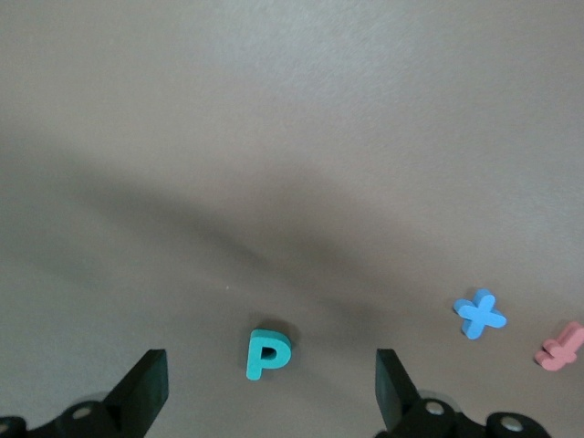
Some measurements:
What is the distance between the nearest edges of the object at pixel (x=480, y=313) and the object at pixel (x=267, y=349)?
about 0.096 m
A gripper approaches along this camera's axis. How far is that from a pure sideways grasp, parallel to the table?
about 74 deg
